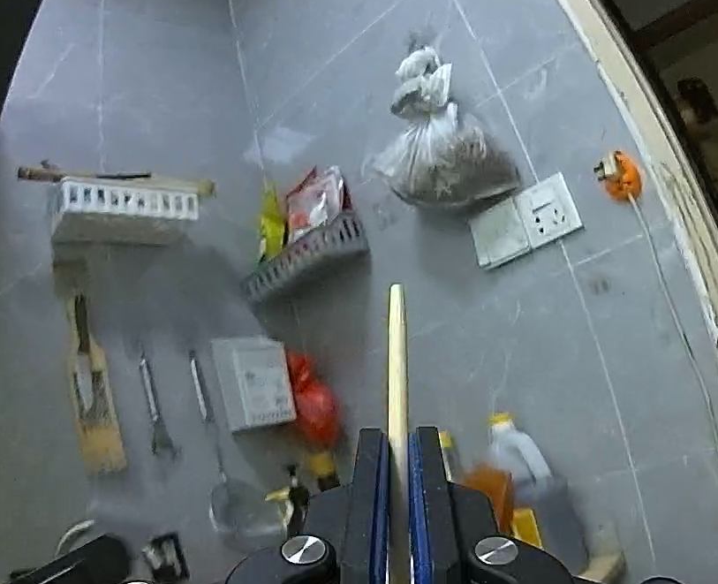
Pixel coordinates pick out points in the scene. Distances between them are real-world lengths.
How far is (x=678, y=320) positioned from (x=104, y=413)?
0.84 meters

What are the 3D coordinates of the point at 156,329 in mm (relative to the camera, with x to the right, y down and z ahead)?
(-351, 64, 896)

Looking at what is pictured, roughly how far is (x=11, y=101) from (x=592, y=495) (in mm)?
1186

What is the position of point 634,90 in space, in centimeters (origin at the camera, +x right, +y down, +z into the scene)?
(37.8, -28.2, 64.7)

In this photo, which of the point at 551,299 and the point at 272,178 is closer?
the point at 551,299

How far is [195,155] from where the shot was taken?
1.09 meters

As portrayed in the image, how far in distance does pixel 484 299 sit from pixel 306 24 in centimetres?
74.6

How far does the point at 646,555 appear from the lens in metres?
0.62

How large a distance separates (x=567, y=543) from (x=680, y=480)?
176 mm

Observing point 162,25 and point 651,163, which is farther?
point 162,25

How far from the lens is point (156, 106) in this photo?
1065 mm

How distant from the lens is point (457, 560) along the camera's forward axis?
7.4cm

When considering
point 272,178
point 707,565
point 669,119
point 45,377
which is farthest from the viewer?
point 272,178

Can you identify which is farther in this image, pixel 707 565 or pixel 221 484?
pixel 221 484

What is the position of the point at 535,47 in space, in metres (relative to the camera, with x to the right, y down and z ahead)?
(0.265, -0.376, 0.740)

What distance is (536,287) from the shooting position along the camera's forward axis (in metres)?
0.75

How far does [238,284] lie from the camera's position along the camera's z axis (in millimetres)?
1052

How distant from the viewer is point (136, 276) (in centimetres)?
90.4

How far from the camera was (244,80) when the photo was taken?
50.04 inches

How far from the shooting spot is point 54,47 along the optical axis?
0.92 metres

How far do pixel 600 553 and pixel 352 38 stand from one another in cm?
101.7

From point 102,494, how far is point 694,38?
2264 mm

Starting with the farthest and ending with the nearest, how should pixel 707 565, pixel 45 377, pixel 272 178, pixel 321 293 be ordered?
pixel 272 178, pixel 321 293, pixel 45 377, pixel 707 565
